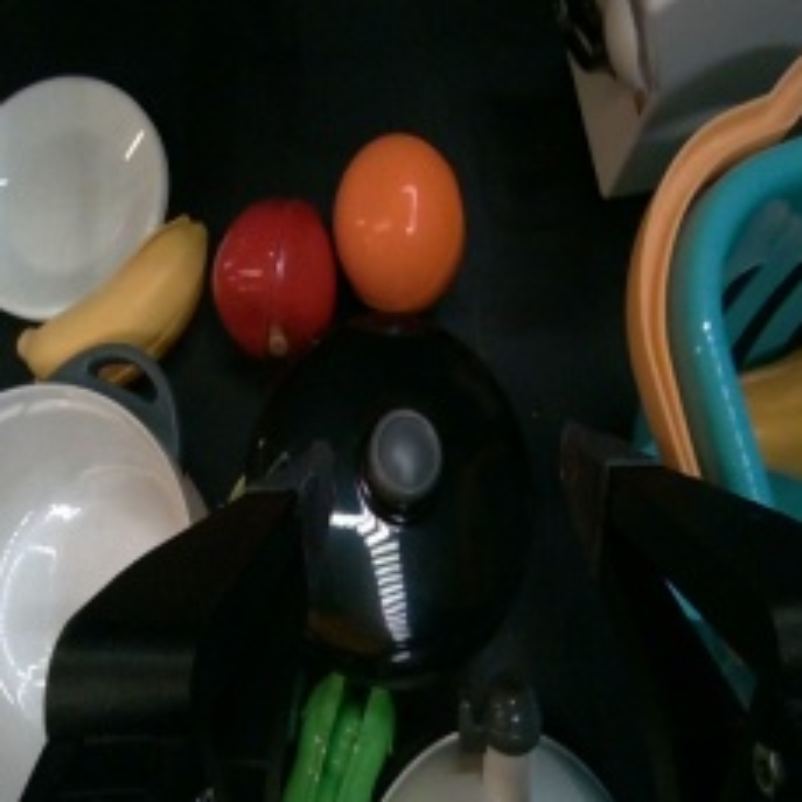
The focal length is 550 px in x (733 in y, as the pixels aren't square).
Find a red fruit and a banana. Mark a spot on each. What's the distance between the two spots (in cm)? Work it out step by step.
Red fruit: pixel (274, 271), depth ≈ 21.4 cm
Banana: pixel (127, 292), depth ≈ 23.2 cm
Gap in the image plane ≈ 6.8 cm
Depth gap = 23.2 − 21.4 = 1.8 cm
Total distance = √(gap in the image plane² + depth gap²) = √(6.8² + 1.8²) = 7.0 cm
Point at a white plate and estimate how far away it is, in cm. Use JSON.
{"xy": [64, 159], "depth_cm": 26.4}
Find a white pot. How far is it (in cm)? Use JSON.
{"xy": [36, 635], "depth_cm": 21.1}
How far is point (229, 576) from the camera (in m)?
0.084
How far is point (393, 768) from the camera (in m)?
0.213
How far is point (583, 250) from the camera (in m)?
0.276
